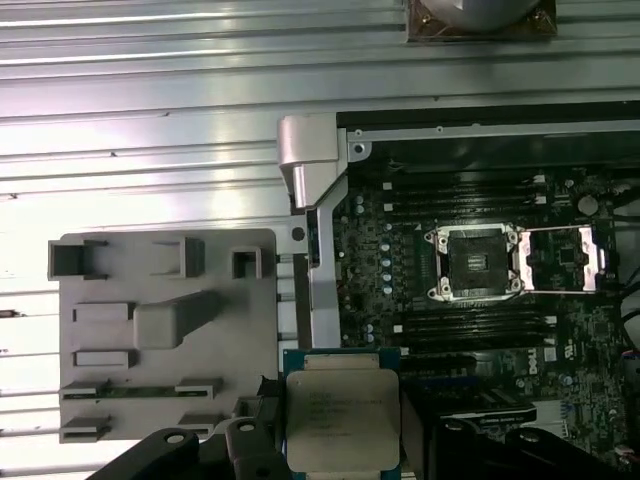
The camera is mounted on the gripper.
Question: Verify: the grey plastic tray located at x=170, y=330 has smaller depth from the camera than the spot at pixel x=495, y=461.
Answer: No

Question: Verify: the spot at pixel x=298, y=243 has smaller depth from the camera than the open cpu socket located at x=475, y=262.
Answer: Yes

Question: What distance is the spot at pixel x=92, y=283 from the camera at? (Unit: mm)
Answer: 396 mm

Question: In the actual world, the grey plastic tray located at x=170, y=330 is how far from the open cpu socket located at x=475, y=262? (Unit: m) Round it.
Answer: 0.29 m

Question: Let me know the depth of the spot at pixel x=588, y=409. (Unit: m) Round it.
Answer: 0.39 m

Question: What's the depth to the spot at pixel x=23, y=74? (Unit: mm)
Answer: 409 mm

